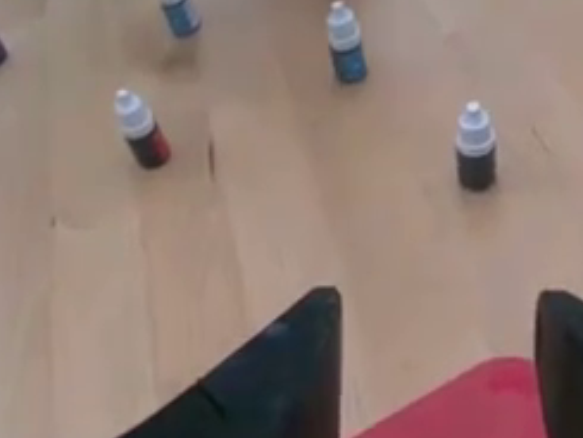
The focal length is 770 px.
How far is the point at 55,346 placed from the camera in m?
0.372

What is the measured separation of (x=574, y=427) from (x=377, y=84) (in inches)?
14.05

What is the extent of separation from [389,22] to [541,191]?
0.157 m

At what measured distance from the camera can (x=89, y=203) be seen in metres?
0.424

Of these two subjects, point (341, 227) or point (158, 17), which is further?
point (158, 17)

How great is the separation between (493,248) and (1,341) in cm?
23.6

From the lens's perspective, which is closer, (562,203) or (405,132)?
(562,203)

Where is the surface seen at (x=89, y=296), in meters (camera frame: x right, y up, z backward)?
(-0.096, -0.037, -0.385)

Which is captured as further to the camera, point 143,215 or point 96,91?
point 96,91

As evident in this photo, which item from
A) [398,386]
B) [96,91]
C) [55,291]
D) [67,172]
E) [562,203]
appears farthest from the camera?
[96,91]

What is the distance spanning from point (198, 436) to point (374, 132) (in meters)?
0.350

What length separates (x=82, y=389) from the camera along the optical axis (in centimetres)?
35.4

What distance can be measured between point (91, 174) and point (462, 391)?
26.5 cm

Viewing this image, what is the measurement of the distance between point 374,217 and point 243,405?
0.304 meters

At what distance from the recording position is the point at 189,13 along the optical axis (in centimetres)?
48.8

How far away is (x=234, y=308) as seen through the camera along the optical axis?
36.1 centimetres

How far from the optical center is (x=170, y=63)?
48.1 cm

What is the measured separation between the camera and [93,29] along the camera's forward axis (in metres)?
0.521

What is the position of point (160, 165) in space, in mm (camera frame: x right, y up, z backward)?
(-69, 29, -428)

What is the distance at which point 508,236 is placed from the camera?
0.349 meters

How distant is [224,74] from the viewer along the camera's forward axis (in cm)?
46.3

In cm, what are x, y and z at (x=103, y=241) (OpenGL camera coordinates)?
(-9.4, -1.1, -40.5)

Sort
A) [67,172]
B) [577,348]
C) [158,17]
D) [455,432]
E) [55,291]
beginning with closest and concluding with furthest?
[577,348] < [455,432] < [55,291] < [67,172] < [158,17]
